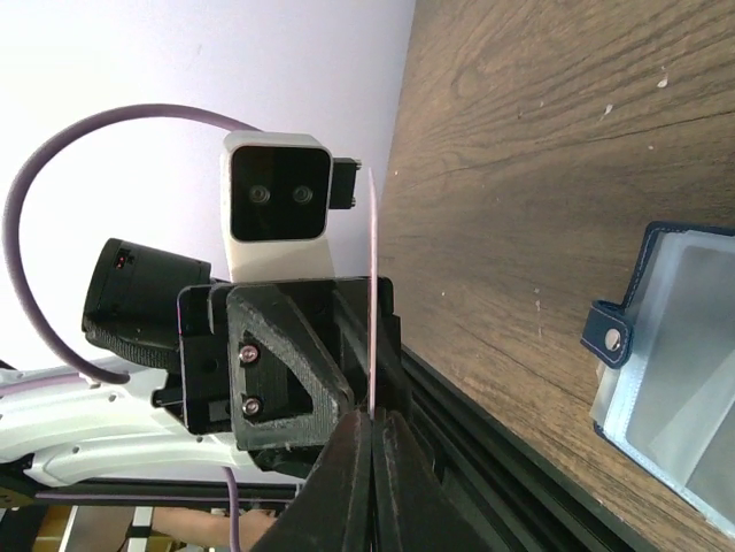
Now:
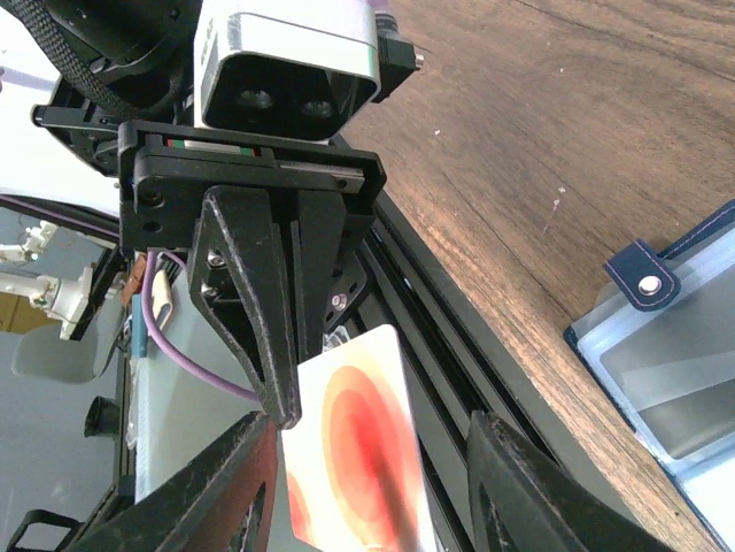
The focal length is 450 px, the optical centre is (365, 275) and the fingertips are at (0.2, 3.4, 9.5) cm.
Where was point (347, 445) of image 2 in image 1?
out of view
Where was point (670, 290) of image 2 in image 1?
[626, 335]
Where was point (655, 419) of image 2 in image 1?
[703, 486]
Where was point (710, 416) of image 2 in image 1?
out of view
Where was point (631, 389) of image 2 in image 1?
[665, 460]
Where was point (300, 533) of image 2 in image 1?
out of view
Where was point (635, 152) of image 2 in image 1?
[569, 229]
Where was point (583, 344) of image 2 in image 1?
[608, 430]
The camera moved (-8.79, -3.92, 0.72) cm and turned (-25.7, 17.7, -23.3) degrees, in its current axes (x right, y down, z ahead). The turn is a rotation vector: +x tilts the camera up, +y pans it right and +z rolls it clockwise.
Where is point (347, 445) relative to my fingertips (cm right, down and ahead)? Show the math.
In image 1: out of view, so can't triangulate
Depth ≈ 11.3 cm
Right of the camera = (x − centre x) × depth / focal length = (347 − 365) × 11.3 / 450 = -0.5 cm
Down from the camera = (y − centre y) × depth / focal length = (445 − 275) × 11.3 / 450 = 4.3 cm
Offset = (right, down, depth) − fingertips = (-0.5, 4.3, 11.3) − (0.2, 3.4, 9.5) = (-0.7, 0.9, 1.8) cm
Is that point where the fingertips would close? maybe
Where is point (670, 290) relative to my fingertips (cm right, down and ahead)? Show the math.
In image 1: (626, 335)
Lens distortion: small
With the camera's turn undone = (626, 335) rotated by (25.7, -17.7, 23.3) degrees = (465, 200)
Parallax in x = 465 − 670 = -205 px
Pixels from centre = 465 − 365 = 100 px
Depth = (focal length × move right − pixels from centre × move ahead) / parallax = (450 × (-8.79) − 100 × 0.72) / (-205) = (-3955.5 − 72) / (-205) = -4027.5 / (-205) = 19.6 cm
Right of the camera ≈ 13.4 cm
Down from the camera ≈ 0.6 cm
Offset = (right, down, depth) − fingertips = (13.4, 0.6, 19.6) − (0.2, 3.4, 9.5) = (13.2, -2.8, 10.1) cm
Is that point where the fingertips would close? no
